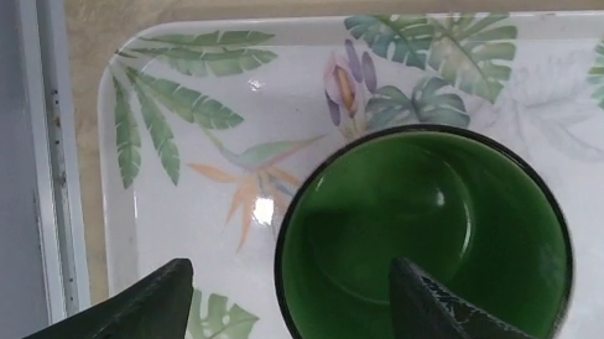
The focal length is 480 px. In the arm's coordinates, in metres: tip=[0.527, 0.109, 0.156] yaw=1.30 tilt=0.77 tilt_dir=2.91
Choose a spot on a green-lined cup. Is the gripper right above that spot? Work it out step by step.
Green-lined cup: at (436, 196)
Spot straight below the gripper: (295, 254)
Offset right in the image ≈ 0.069 m
Offset up in the image ≈ 0.013 m
Image right, in the arm's axes = (cos(yaw), sin(yaw)) = (cos(1.30), sin(1.30)) = (0.267, 0.964)
Image up, in the arm's axes = (-sin(yaw), cos(yaw)) = (-0.964, 0.267)
Move = offset right × image right + offset up × image up = 0.069 × (0.267, 0.964) + 0.013 × (-0.964, 0.267) = (0.006, 0.070) m
New position = tip + move = (0.527, 0.109) + (0.006, 0.070) = (0.533, 0.179) m
Length of the move = √(0.006² + 0.070²) = 0.070 m
Lined up (within 0.02 m)? 0.070 ≥ 0.02, so no
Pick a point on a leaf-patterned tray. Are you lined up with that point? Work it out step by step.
Leaf-patterned tray: at (220, 114)
Spot straight below the gripper: (295, 254)
Offset right in the image ≈ -0.049 m
Offset up in the image ≈ 0.058 m
Image right, in the arm's axes = (cos(yaw), sin(yaw)) = (cos(1.30), sin(1.30)) = (0.267, 0.964)
Image up, in the arm's axes = (-sin(yaw), cos(yaw)) = (-0.964, 0.267)
Move = offset right × image right + offset up × image up = -0.049 × (0.267, 0.964) + 0.058 × (-0.964, 0.267) = (-0.069, -0.032) m
New position = tip + move = (0.527, 0.109) + (-0.069, -0.032) = (0.458, 0.077) m
Length of the move = √((-0.069)² + (-0.032)²) = 0.076 m
Lined up (within 0.02 m)? 0.076 ≥ 0.02, so no
